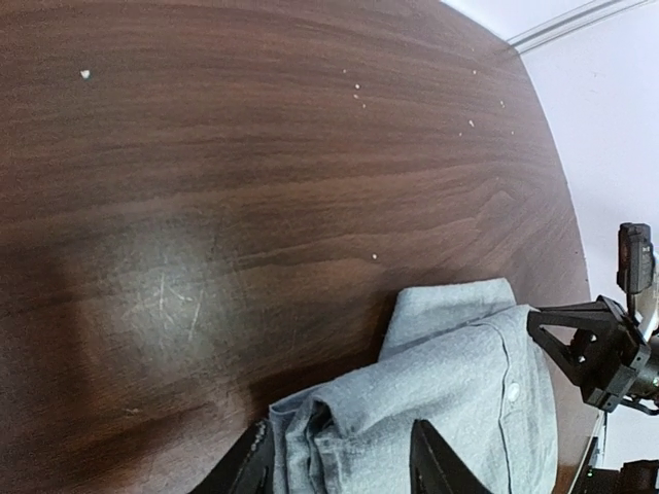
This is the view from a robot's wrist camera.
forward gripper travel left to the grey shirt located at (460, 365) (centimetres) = 6.4
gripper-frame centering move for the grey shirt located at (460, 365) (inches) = 2.4 right and 1.2 down
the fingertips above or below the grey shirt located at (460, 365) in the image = below
